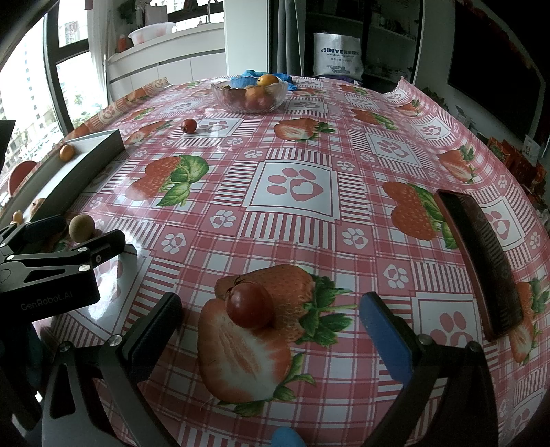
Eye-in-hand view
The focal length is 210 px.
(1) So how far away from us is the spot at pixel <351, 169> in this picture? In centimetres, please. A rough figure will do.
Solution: About 20 cm
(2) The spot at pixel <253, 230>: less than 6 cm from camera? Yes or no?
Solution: No
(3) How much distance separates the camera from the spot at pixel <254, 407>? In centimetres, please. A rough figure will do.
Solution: About 8 cm
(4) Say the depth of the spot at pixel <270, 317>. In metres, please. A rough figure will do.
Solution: About 0.10 m
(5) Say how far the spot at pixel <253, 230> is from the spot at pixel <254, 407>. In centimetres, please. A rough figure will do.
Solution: About 11 cm
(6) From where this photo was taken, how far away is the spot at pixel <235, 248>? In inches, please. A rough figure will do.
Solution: About 5 in
